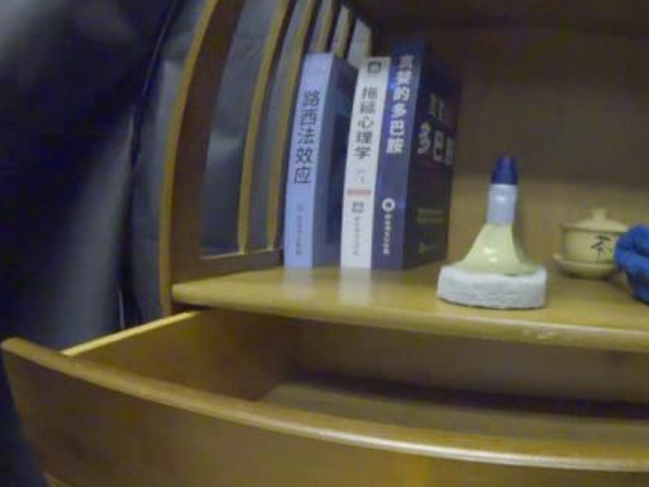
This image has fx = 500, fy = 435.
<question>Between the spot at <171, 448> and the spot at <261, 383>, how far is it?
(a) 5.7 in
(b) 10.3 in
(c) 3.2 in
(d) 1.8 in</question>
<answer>(b)</answer>
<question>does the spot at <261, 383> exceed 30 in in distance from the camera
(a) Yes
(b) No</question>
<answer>(b)</answer>
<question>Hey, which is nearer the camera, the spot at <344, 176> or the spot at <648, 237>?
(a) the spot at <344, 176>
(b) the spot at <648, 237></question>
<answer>(b)</answer>
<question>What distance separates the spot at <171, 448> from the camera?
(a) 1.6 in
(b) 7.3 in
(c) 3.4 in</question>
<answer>(b)</answer>
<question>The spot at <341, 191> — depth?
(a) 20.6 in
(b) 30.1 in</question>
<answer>(a)</answer>
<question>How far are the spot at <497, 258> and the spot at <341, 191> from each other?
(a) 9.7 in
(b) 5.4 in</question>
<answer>(a)</answer>
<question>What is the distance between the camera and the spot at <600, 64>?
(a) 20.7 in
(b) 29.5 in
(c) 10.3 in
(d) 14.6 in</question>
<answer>(a)</answer>
